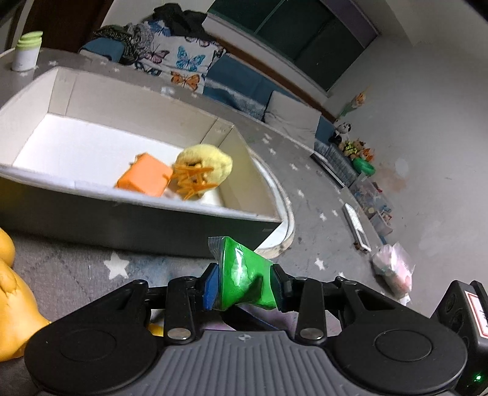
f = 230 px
Operator: What's the minimum gripper opening that fits around the yellow plush chick at (202,167)? I need it in cm.
Robot: 6.9 centimetres
Operator: Range to the box at (73,129)? I need it in cm.
Robot: 20.9 centimetres
